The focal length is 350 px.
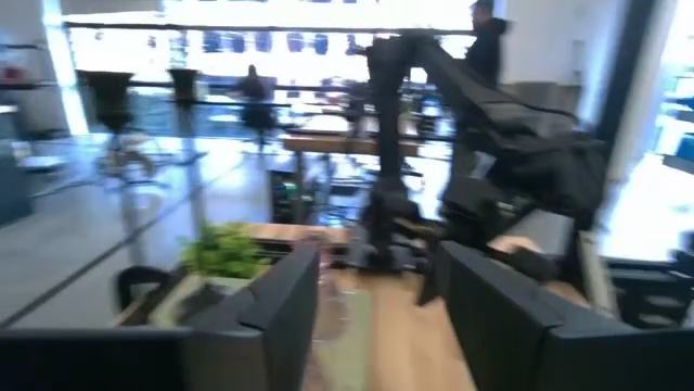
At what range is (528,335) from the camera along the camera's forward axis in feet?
0.203

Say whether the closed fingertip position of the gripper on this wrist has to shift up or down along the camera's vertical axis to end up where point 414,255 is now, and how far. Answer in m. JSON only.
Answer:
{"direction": "down", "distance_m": 0.102}

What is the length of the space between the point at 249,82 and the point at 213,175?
1098 millimetres

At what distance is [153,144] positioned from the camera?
12.848 ft

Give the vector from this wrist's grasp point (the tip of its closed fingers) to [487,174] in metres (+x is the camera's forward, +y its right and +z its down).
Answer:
(0.273, 0.140, -0.046)

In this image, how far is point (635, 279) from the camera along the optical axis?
69.4cm

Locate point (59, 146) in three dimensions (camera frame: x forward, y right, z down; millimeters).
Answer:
(3785, -3162, -577)

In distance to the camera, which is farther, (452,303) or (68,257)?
(68,257)

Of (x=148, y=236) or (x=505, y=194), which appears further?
(x=148, y=236)

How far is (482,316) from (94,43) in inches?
190.20

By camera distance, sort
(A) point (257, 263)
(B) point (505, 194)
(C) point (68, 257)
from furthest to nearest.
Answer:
1. (C) point (68, 257)
2. (A) point (257, 263)
3. (B) point (505, 194)

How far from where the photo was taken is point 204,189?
3554mm

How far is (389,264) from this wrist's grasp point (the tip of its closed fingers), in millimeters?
638

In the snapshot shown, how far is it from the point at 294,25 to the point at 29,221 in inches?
113.51

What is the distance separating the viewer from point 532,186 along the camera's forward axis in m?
0.362

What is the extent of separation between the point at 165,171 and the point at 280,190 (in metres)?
1.946

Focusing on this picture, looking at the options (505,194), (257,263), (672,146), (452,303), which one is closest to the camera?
(452,303)

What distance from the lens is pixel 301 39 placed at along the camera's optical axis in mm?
3597

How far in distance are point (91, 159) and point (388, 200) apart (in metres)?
4.350

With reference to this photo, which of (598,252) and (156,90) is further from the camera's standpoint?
(156,90)

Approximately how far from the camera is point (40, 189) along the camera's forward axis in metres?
3.293

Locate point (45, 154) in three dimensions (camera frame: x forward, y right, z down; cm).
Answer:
(363.2, -318.2, -46.3)

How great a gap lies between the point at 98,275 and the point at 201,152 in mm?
2305

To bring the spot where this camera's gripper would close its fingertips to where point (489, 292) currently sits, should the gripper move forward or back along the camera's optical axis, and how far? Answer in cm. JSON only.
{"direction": "back", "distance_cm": 3.5}

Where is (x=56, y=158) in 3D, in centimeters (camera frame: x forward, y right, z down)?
(360.3, -303.3, -42.6)

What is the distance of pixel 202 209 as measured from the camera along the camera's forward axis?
309.0 centimetres

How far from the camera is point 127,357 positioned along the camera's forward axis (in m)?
0.035
